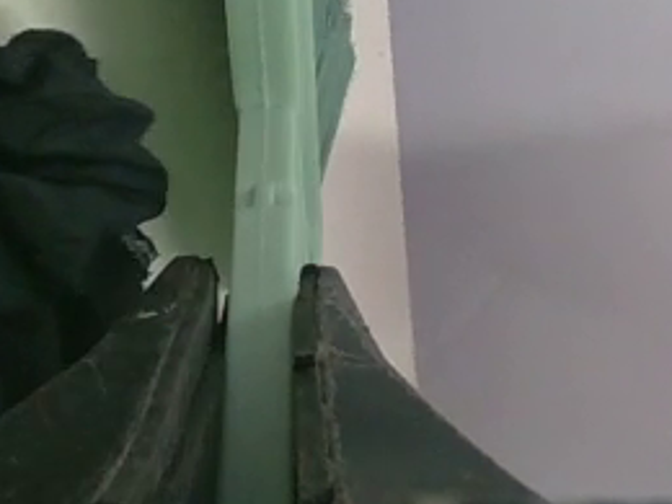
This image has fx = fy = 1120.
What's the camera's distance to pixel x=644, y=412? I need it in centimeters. around 35.5 centimeters
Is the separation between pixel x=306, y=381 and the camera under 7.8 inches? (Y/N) Y
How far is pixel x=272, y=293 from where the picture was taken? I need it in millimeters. around 123 millimeters
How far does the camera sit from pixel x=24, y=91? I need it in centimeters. around 13.6 centimeters
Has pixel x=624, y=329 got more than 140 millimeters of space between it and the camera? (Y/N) Y
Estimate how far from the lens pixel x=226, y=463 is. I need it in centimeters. around 11.3 centimeters
